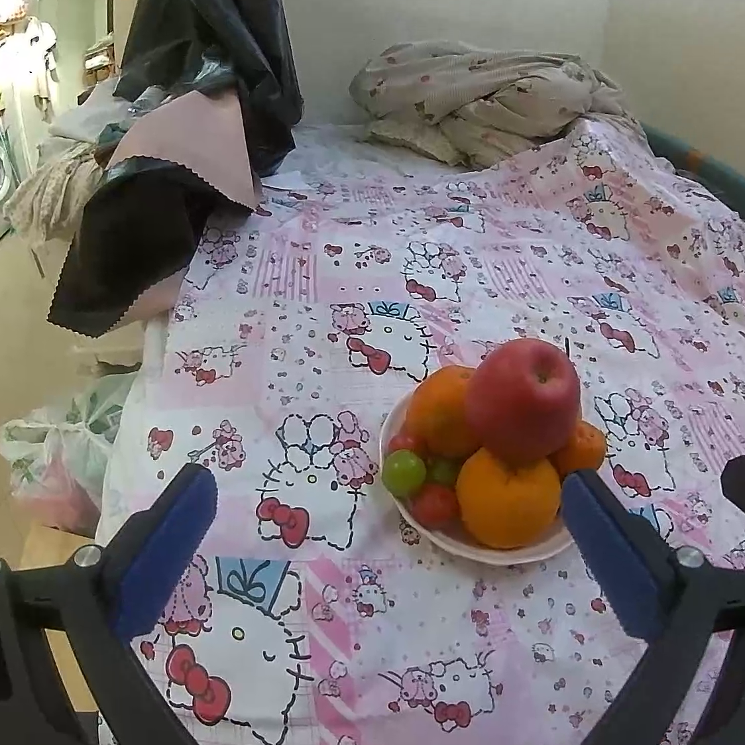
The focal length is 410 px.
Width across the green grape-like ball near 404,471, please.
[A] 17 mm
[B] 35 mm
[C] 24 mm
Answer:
B
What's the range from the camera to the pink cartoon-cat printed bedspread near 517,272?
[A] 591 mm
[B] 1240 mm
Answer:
A
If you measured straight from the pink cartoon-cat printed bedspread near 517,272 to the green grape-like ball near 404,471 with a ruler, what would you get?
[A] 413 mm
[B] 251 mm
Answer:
A
